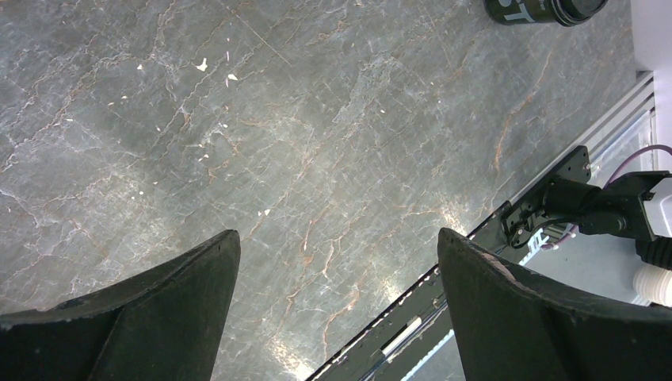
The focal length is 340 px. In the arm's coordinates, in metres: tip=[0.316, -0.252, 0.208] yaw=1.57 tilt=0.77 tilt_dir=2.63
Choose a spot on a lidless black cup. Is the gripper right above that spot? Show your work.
Lidless black cup: at (570, 16)
Going straight down, the gripper lands at: (247, 168)
Gap right in the picture ≈ 0.296 m
Gap up in the picture ≈ 0.141 m
Picture right, in the arm's axes = (cos(yaw), sin(yaw)) = (cos(1.57), sin(1.57)) = (0.001, 1.000)
Picture up, in the arm's axes = (-sin(yaw), cos(yaw)) = (-1.000, 0.001)
Move = gap right × picture right + gap up × picture up = 0.296 × (0.001, 1.000) + 0.141 × (-1.000, 0.001) = (-0.141, 0.296) m
Target = tip + move = (0.316, -0.252) + (-0.141, 0.296) = (0.175, 0.044) m
Length of the move = √((-0.141)² + 0.296²) = 0.328 m
Lined up (within 0.02 m)? 0.328 ≥ 0.02, so no
